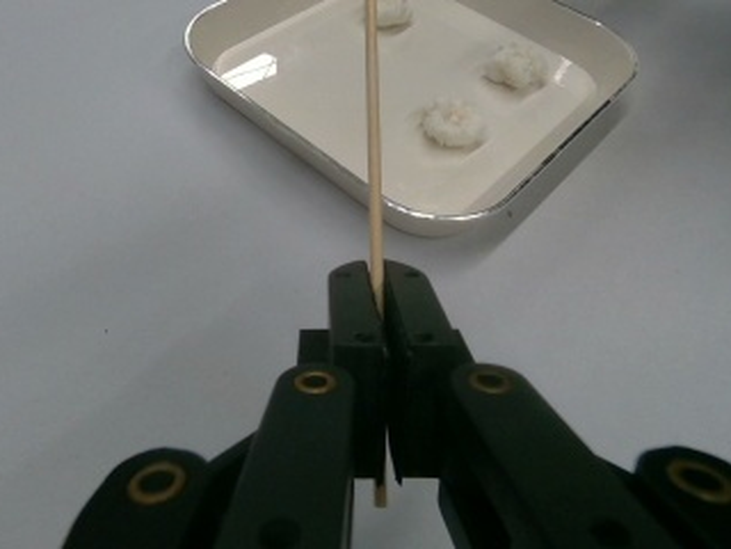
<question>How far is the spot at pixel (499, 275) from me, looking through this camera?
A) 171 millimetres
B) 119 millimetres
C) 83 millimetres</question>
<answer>A) 171 millimetres</answer>
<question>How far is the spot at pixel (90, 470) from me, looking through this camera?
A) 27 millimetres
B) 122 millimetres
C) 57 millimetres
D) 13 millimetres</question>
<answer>B) 122 millimetres</answer>
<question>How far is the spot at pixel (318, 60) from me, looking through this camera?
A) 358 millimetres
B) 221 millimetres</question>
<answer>B) 221 millimetres</answer>
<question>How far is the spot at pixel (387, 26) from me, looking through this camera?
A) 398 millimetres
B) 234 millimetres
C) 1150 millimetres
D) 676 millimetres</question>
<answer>B) 234 millimetres</answer>
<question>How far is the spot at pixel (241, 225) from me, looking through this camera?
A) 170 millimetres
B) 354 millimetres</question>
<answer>A) 170 millimetres</answer>
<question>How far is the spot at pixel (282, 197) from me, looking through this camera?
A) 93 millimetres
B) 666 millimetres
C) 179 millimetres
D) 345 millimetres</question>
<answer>C) 179 millimetres</answer>
